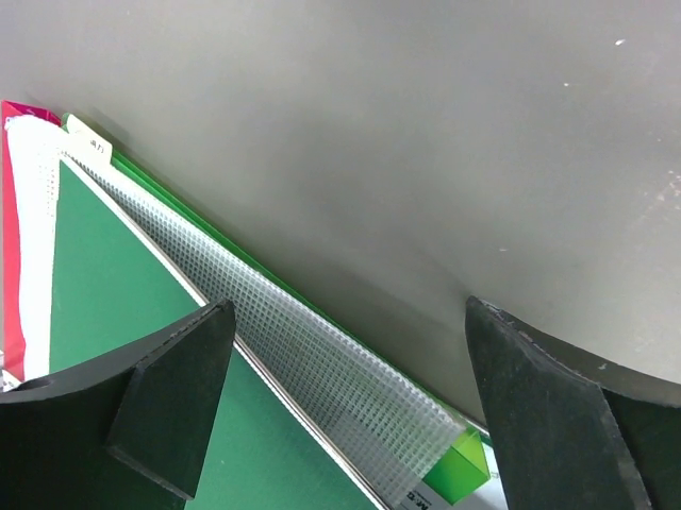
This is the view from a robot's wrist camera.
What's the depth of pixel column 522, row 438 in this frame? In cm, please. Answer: Roughly 10.0 cm
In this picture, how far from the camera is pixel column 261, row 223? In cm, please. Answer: Roughly 17.7 cm
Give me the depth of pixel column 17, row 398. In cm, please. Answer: Roughly 6.1 cm
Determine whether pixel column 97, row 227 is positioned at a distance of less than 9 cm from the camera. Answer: No
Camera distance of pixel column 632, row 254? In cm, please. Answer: Roughly 12.2 cm
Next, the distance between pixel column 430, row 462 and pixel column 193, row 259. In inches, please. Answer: Roughly 4.7 in
